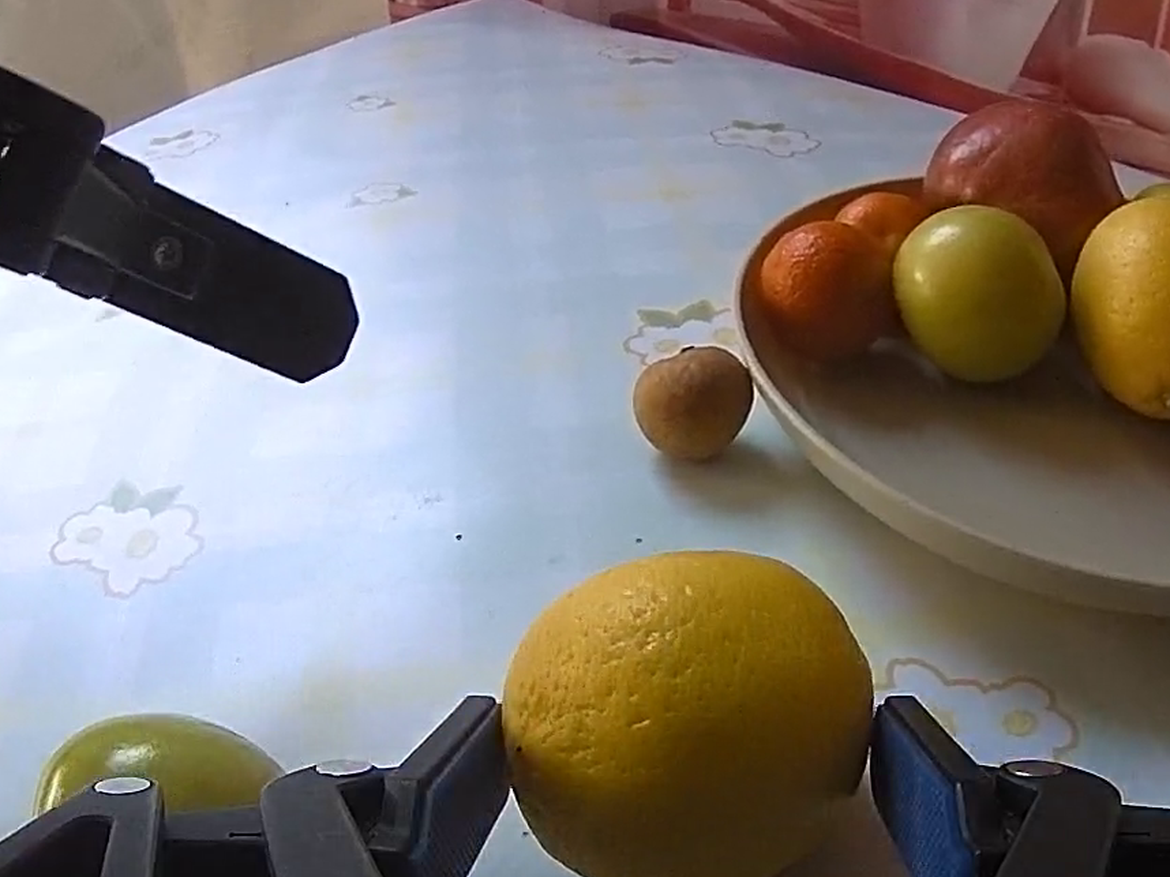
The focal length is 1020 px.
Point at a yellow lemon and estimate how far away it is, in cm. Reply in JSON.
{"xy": [692, 726], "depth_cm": 11.7}
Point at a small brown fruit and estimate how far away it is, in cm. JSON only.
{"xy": [694, 405], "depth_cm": 24.0}
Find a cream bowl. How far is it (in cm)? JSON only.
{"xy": [1012, 569], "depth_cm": 19.7}
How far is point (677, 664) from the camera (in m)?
0.119
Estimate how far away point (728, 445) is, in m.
0.258
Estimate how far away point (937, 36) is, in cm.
55.7
